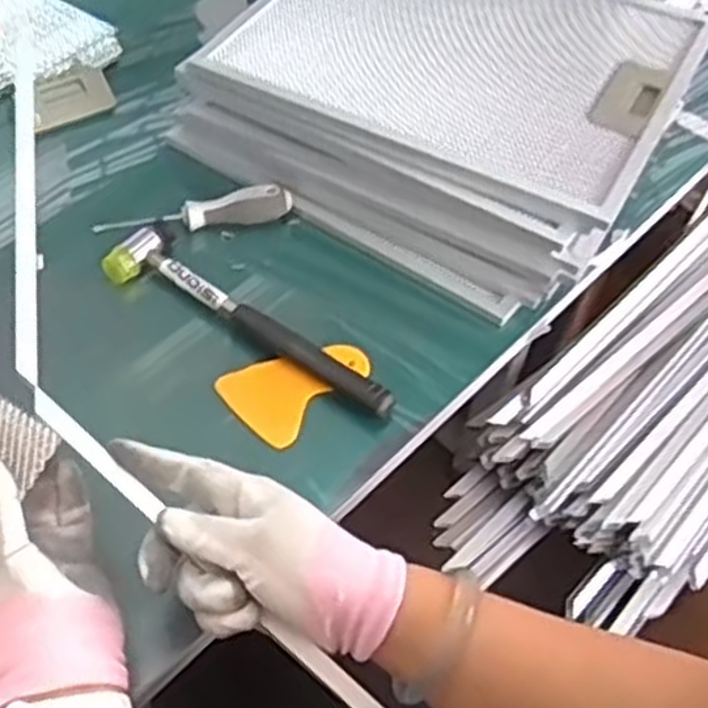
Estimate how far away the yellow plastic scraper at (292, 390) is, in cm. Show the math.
Edges: (251, 432), (350, 344)
Real size across the view ≈ 9.4 cm
Size in pixels = √((350 − 251)² + (432 − 344)²) = 132 px
Focal length ≈ 890 px
Distance from the camera = focal length × real size / size in pixels = 890 × 9.4 / 132 = 63.4 cm
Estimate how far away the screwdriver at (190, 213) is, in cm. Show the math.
Edges: (92, 229), (293, 199)
Real size across the view ≈ 16.3 cm
Size in pixels = √((293 − 92)² + (229 − 199)²) = 203 px
Distance from the camera = focal length × real size / size in pixels = 890 × 16.3 / 203 = 71.5 cm
